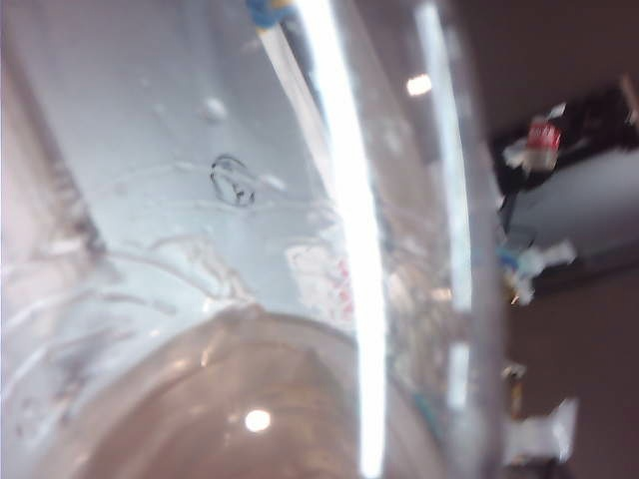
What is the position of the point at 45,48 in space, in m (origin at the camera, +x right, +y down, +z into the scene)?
(-0.151, -0.102, 0.245)

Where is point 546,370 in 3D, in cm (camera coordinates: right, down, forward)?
(28.1, 16.9, 58.0)

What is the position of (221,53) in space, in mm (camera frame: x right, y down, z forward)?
(-82, -146, 359)

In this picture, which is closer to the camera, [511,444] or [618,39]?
[511,444]

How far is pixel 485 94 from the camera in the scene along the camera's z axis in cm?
51.9

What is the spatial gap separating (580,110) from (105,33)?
1.466ft

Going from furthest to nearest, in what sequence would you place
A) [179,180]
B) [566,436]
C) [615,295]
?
[615,295], [566,436], [179,180]

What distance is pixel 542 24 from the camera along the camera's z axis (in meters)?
0.472

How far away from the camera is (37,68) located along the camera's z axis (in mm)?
239

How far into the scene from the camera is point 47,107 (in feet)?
0.779

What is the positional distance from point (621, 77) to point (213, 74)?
39.5cm

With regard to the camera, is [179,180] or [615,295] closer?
[179,180]

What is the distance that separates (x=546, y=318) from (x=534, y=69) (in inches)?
11.50

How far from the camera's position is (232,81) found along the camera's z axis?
359 mm

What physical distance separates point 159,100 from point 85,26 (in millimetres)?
56

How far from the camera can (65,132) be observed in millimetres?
241

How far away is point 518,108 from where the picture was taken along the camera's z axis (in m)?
0.506

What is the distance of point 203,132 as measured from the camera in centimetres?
31.7

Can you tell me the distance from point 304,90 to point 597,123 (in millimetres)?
311

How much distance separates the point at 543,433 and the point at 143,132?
14.03 inches

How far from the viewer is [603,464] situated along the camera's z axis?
578 millimetres

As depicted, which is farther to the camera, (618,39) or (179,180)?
(618,39)

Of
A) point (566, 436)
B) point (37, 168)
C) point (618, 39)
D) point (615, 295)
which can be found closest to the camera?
point (37, 168)
